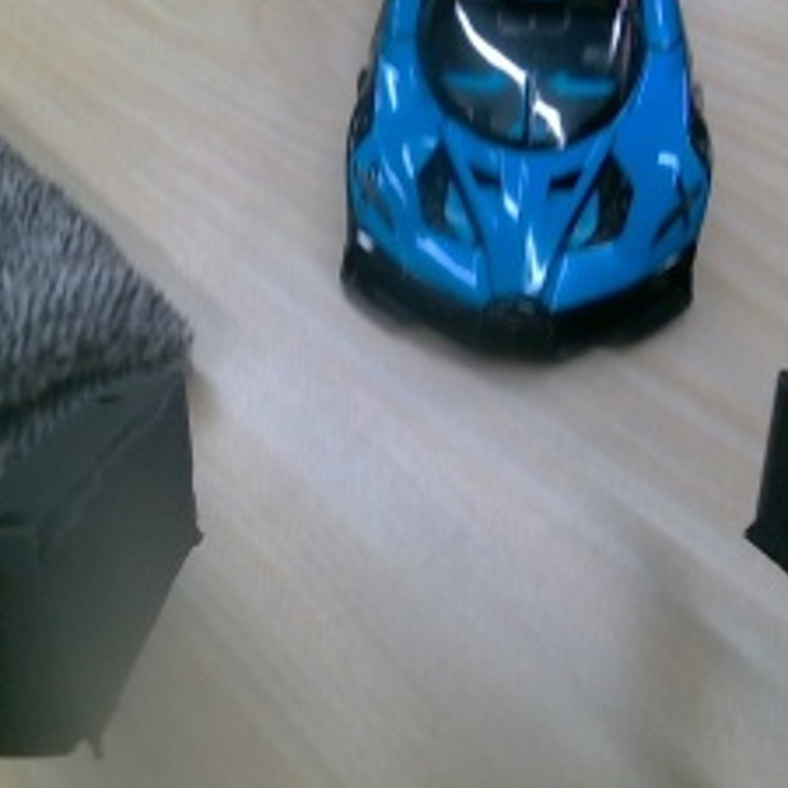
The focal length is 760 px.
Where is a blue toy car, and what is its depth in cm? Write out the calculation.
Position in the image: (530, 134)
Edge pixels: (348, 150), (709, 150)
Span in the image = 709 - 348 = 361 px
Actual span ~ 6.8 cm
Distance = focal length * actual span / span in the image = 760 * 6.8 / 361 = 14.3 cm
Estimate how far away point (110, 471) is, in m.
0.074
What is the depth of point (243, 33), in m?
0.194
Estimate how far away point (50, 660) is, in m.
0.064
